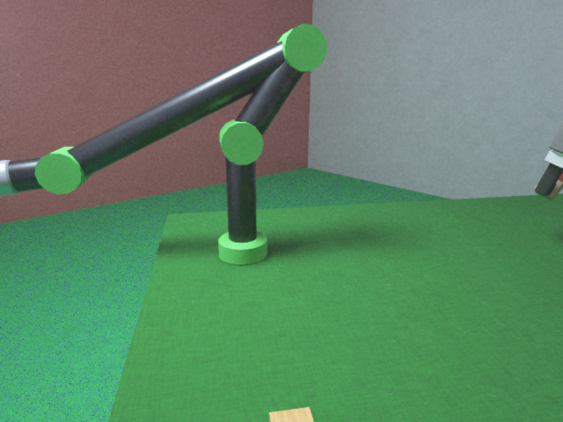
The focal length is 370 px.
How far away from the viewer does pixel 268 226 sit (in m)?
0.788

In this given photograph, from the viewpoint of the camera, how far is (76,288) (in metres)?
1.845

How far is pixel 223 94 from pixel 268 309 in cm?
31.7

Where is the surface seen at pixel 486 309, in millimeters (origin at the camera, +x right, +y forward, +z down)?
(274, 495, 132)

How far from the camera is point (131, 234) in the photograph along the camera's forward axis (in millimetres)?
2535

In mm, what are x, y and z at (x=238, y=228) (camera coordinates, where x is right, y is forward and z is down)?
(-70, 606, 28)

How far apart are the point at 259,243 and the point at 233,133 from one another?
0.608ft

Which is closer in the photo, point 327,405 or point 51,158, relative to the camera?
point 327,405

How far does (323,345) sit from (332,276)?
0.167 metres

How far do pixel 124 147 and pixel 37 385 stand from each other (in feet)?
3.706

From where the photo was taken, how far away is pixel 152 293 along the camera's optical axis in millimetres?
528

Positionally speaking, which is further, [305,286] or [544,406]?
[305,286]

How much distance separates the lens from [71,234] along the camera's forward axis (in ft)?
8.286

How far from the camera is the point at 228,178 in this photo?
58.8 centimetres

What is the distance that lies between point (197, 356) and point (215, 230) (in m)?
0.378

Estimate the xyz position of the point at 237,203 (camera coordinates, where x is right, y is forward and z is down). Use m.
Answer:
(-0.071, 0.593, -0.012)

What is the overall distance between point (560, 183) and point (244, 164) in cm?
56.4

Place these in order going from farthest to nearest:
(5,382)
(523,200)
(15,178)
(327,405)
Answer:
(5,382)
(523,200)
(15,178)
(327,405)

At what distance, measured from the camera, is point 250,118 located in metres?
0.555

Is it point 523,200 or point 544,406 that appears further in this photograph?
point 523,200

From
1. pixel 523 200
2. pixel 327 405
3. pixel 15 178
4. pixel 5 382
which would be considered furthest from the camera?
pixel 5 382

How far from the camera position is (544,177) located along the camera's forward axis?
0.651 meters

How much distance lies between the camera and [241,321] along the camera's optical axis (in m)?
0.466
